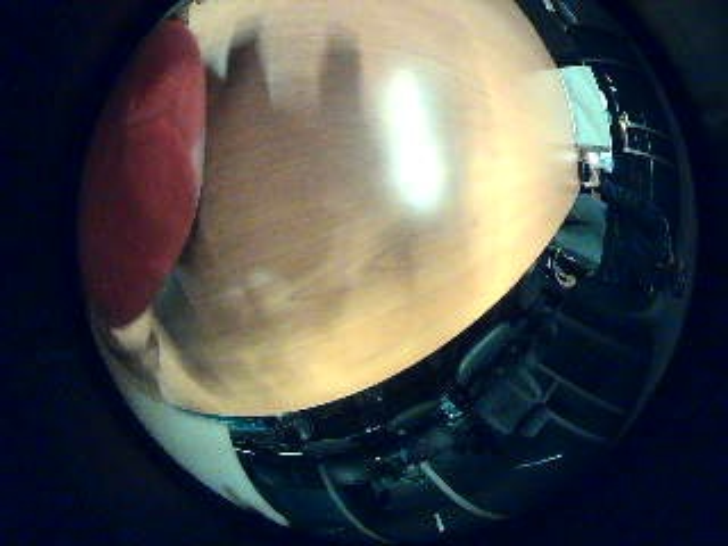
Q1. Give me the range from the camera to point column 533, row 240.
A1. about 21.0 cm

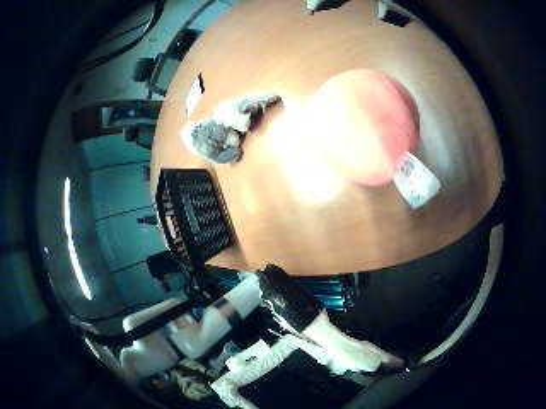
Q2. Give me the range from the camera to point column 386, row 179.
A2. about 8.2 cm

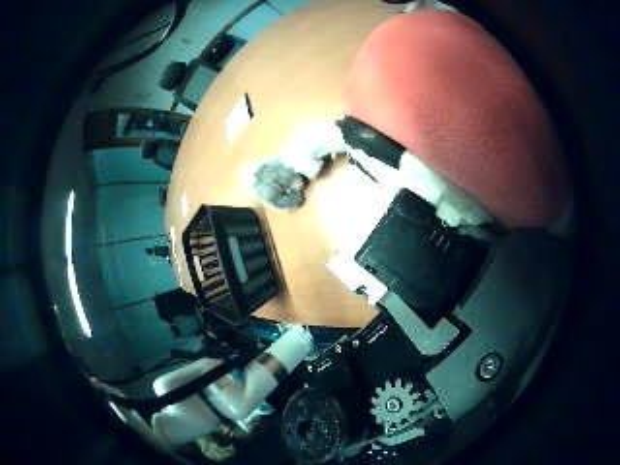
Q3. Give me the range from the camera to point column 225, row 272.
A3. about 25.9 cm

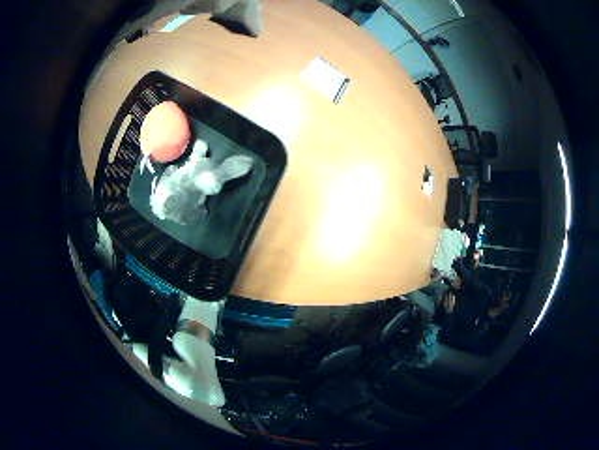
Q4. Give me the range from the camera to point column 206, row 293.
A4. about 15.8 cm

